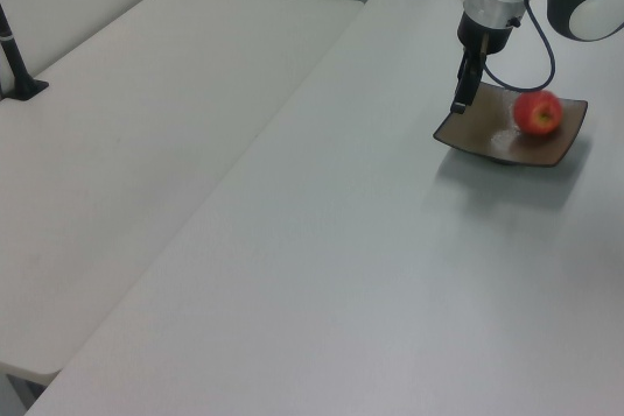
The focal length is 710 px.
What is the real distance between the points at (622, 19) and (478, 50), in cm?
21.9
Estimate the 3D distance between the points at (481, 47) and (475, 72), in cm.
3.7
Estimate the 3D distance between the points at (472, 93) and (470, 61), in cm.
4.8
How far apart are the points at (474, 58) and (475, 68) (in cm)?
1.5
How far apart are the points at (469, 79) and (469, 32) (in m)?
0.068
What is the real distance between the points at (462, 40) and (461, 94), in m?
0.082
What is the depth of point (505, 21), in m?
0.970
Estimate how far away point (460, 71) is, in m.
1.064
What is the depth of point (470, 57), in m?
1.037
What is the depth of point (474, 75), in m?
1.021
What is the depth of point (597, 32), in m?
0.866
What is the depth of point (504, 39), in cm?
101.4
